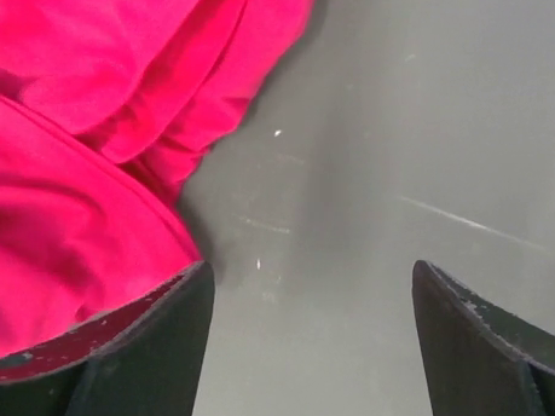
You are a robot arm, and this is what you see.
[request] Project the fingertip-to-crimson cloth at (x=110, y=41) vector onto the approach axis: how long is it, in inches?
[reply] 4.8
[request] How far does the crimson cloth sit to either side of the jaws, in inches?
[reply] 3.8 left
